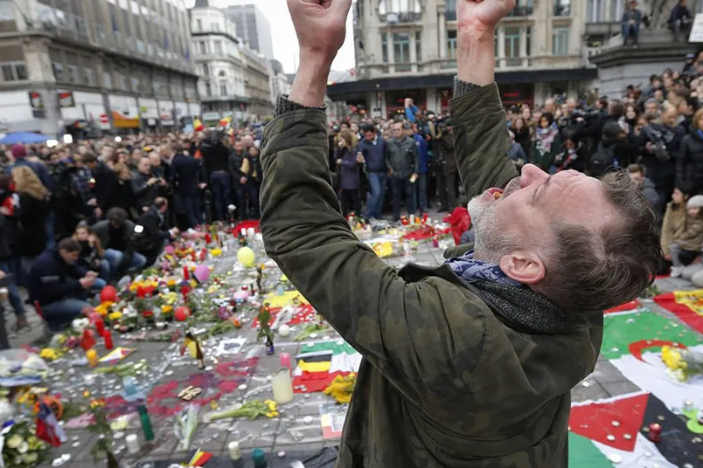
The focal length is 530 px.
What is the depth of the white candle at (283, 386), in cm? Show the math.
Endpoints: (280, 369), (285, 404)
True size: about 31.5 cm
Size in pixels = sqrt((285 - 280)^2 + (404 - 369)^2) = 35 px
Distance = focal length * true size / size in pixels = 530 * 31.5 / 35 = 477.0 cm
